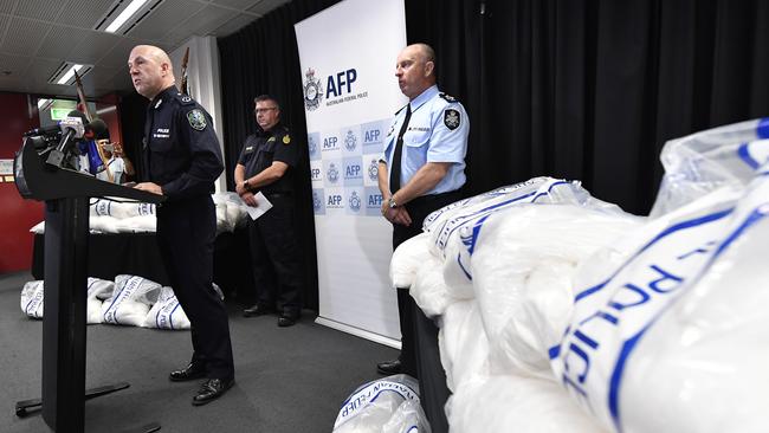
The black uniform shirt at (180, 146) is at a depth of 8.1 feet.
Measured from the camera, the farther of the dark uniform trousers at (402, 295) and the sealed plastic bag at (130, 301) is the sealed plastic bag.
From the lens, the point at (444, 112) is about 8.6 feet away.
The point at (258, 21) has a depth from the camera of 15.6 feet.
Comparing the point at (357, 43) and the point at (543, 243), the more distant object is the point at (357, 43).
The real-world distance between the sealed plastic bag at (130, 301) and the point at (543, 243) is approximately 12.7 feet.
